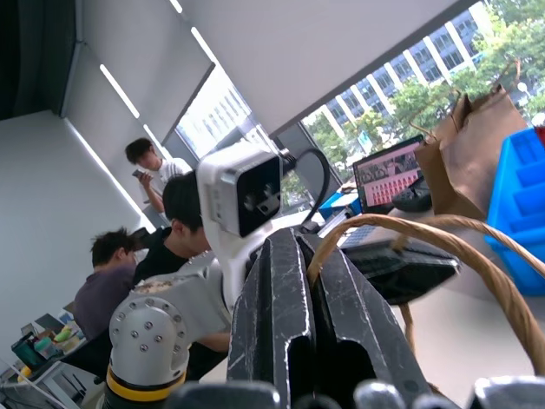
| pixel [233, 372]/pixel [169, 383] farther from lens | pixel [169, 383] |
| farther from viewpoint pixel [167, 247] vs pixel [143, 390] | pixel [167, 247] |
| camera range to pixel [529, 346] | 6.2 cm |
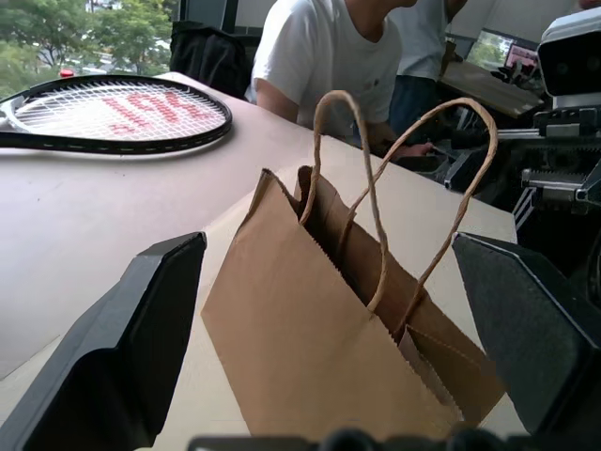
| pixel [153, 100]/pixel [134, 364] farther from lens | pixel [153, 100] |
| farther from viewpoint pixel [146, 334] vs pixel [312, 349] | pixel [312, 349] |
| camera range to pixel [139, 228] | 38.1 cm |
